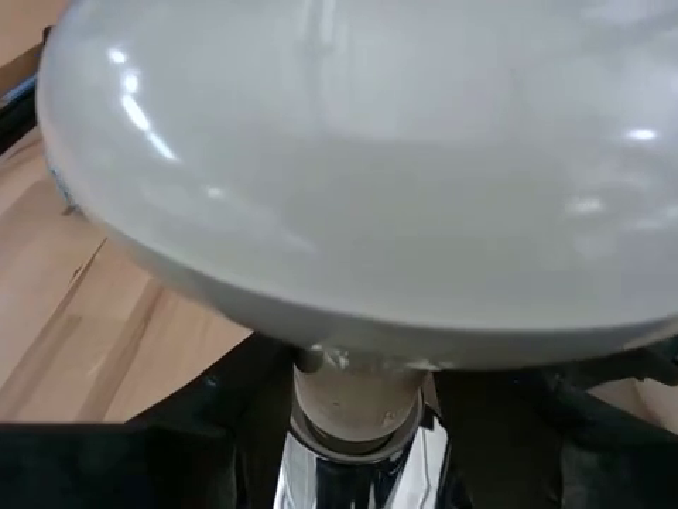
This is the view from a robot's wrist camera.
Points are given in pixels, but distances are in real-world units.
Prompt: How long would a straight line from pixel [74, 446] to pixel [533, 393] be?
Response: 0.061m

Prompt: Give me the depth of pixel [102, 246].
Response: 0.291m

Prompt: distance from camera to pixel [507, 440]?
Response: 0.069m

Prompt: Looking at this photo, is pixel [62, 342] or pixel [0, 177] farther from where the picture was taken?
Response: pixel [0, 177]

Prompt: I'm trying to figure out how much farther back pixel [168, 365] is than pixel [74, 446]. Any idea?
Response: 0.196m

